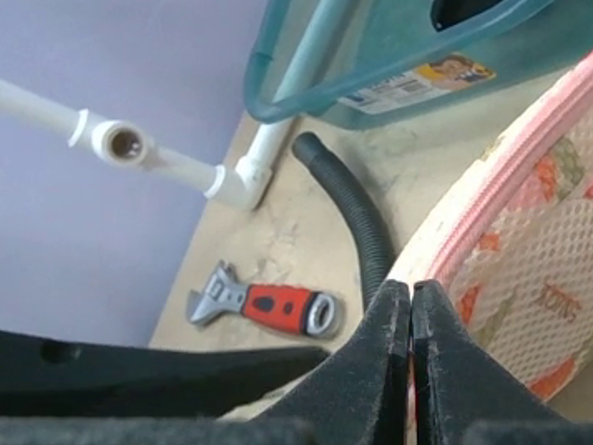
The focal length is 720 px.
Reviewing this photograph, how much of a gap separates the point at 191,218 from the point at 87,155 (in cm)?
13.1

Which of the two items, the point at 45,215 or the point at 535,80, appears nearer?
the point at 535,80

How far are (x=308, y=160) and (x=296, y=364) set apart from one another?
37.0cm

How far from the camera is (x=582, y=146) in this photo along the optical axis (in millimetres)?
176

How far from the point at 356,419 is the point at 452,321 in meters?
0.041

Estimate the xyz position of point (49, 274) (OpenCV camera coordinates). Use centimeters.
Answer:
(-25.1, 5.4, 80.0)

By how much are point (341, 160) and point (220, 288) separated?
0.564ft

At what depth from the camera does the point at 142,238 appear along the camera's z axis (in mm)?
836

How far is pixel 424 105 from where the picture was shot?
1.665 feet

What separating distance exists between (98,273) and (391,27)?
417 mm

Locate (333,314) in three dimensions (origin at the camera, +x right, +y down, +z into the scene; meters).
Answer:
(0.028, 0.067, 0.528)

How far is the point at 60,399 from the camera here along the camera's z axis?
20.0 centimetres

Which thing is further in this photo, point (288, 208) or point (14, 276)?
point (14, 276)

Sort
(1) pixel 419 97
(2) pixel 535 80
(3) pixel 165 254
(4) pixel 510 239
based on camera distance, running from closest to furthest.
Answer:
(4) pixel 510 239, (2) pixel 535 80, (1) pixel 419 97, (3) pixel 165 254

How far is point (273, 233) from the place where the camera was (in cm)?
66.4

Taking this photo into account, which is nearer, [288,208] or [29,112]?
[29,112]

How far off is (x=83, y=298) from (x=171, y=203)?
13.7 centimetres

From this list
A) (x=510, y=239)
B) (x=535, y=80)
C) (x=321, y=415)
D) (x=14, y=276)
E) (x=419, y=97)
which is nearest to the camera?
(x=321, y=415)

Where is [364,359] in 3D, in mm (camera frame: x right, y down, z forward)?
(10, 19, 99)

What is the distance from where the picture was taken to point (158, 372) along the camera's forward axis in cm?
21.1

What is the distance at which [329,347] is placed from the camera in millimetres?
529

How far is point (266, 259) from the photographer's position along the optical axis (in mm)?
654

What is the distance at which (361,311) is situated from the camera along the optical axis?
0.509 m
